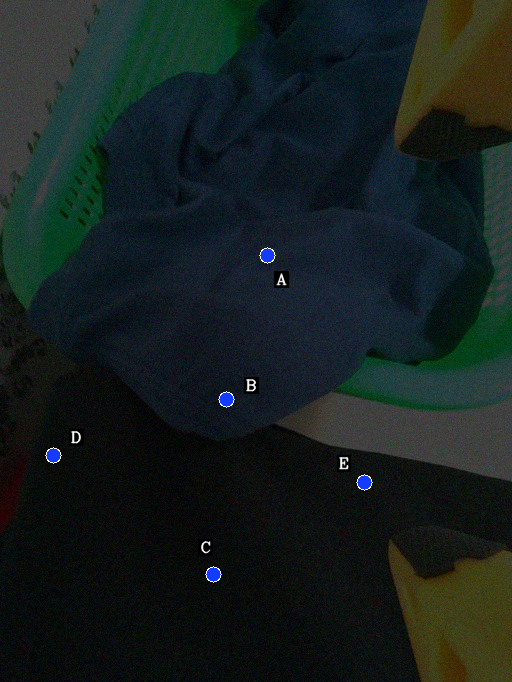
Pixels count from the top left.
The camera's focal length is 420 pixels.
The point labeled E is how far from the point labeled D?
0.12 m.
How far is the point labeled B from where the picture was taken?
0.14 m.
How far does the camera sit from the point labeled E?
0.17 m.
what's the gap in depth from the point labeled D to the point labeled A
0.07 m.
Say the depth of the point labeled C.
0.13 m.
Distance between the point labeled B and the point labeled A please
0.09 m.
